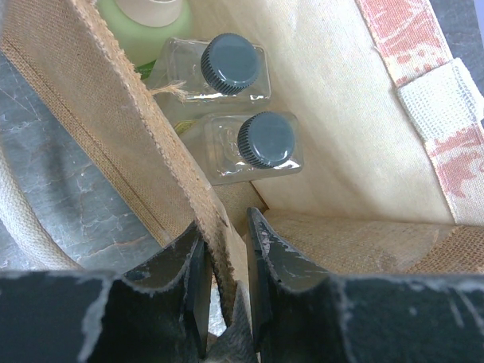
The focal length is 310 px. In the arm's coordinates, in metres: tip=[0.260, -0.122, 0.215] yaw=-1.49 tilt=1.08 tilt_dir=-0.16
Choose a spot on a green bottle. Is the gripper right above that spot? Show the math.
Green bottle: at (145, 13)
Spot straight below the gripper: (154, 215)
Error right in the picture: about -0.037 m
Error up in the picture: about 0.125 m
Picture right, in the arm's axes = (cos(yaw), sin(yaw)) = (cos(-1.49), sin(-1.49)) = (0.081, -0.997)
Picture up, in the arm's axes = (-sin(yaw), cos(yaw)) = (0.997, 0.081)
Move = error right * picture right + error up * picture up = -0.037 * (0.081, -0.997) + 0.125 * (0.997, 0.081) = (0.122, 0.047) m
Goal = tip + move = (0.260, -0.122) + (0.122, 0.047) = (0.382, -0.075) m
Distance to move = sqrt(0.122^2 + 0.047^2) = 0.131 m
Lined up (within 0.02 m)? 0.131 >= 0.02, so no
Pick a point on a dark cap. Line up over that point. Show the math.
Dark cap: at (230, 60)
Spot straight below the gripper: (154, 215)
Error right in the picture: about 0.011 m
Error up in the picture: about 0.090 m
Picture right, in the arm's axes = (cos(yaw), sin(yaw)) = (cos(-1.49), sin(-1.49)) = (0.081, -0.997)
Picture up, in the arm's axes = (-sin(yaw), cos(yaw)) = (0.997, 0.081)
Move = error right * picture right + error up * picture up = 0.011 * (0.081, -0.997) + 0.090 * (0.997, 0.081) = (0.091, -0.004) m
Goal = tip + move = (0.260, -0.122) + (0.091, -0.004) = (0.351, -0.126) m
Distance to move = sqrt(0.091^2 + (-0.004)^2) = 0.091 m
Lined up already (within 0.02 m)? 0.091 >= 0.02, so no
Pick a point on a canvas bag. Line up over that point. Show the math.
Canvas bag: at (369, 171)
Spot straight below the gripper: (154, 215)
Error right in the picture: about 0.130 m
Error up in the picture: about 0.031 m
Picture right, in the arm's axes = (cos(yaw), sin(yaw)) = (cos(-1.49), sin(-1.49)) = (0.081, -0.997)
Picture up, in the arm's axes = (-sin(yaw), cos(yaw)) = (0.997, 0.081)
Move = error right * picture right + error up * picture up = 0.130 * (0.081, -0.997) + 0.031 * (0.997, 0.081) = (0.041, -0.127) m
Goal = tip + move = (0.260, -0.122) + (0.041, -0.127) = (0.301, -0.249) m
Distance to move = sqrt(0.041^2 + (-0.127)^2) = 0.133 m
Lined up already (within 0.02 m)? 0.133 >= 0.02, so no
